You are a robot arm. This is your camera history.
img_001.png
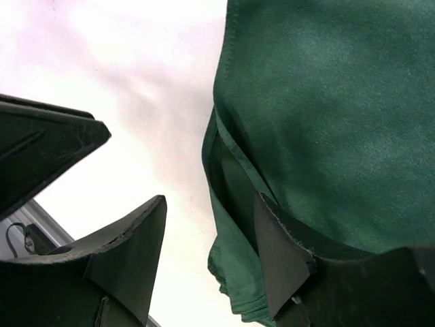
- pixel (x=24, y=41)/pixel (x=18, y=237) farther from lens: pixel (x=18, y=237)
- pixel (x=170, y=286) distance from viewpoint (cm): 28.1
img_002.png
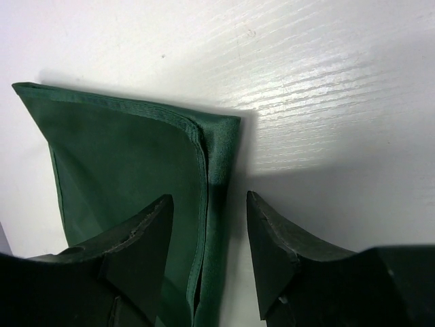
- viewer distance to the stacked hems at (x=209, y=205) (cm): 15.9
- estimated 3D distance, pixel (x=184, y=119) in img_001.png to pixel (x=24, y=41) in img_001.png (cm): 25.0
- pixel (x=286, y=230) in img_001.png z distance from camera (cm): 9.1
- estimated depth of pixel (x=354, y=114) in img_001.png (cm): 14.3
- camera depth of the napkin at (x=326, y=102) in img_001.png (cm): 14.9
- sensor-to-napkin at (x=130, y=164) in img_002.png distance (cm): 19.8
